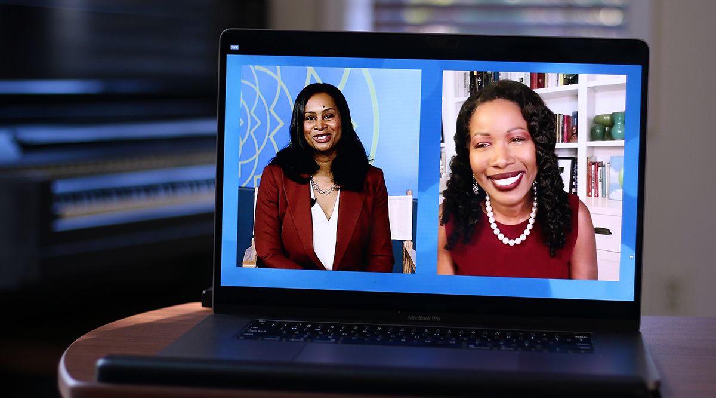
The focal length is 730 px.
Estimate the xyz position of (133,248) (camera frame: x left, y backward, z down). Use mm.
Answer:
(577, -1876, 127)

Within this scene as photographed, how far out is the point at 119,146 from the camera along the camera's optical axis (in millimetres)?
1908

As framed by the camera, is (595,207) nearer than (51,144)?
Yes

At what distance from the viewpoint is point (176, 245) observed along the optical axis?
6.56 ft

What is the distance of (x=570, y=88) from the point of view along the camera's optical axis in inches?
32.3

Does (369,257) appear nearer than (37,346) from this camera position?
Yes

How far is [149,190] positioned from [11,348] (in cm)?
53

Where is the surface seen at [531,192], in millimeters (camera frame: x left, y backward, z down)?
(-196, -825, -8)

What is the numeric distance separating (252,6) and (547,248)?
1.71 meters

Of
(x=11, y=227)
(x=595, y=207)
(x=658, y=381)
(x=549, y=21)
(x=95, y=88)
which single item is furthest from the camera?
(x=549, y=21)

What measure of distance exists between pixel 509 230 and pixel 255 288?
0.98 ft

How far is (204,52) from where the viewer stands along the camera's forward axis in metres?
2.24

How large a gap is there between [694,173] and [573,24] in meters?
0.58

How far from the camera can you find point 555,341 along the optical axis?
0.75 m

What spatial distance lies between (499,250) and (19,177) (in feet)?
3.89

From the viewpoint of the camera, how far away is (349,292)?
2.74 feet

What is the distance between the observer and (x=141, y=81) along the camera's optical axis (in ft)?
6.68

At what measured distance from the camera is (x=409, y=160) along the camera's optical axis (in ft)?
2.72

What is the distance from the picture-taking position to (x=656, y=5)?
7.02 ft

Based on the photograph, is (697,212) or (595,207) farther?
(697,212)

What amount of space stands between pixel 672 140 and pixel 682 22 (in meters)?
0.34

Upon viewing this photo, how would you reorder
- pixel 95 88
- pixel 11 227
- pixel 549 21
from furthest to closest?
pixel 549 21, pixel 95 88, pixel 11 227

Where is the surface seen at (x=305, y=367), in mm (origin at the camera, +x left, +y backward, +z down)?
(43, -588, 136)
